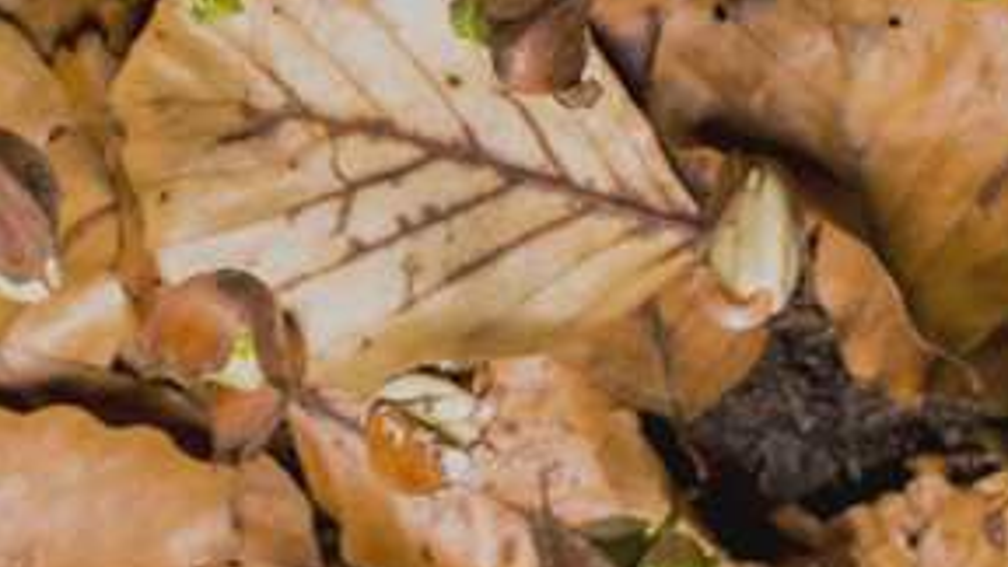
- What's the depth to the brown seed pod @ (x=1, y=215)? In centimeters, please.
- 33.2 centimeters.
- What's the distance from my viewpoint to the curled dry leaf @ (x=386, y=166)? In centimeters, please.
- 33.5 centimeters.
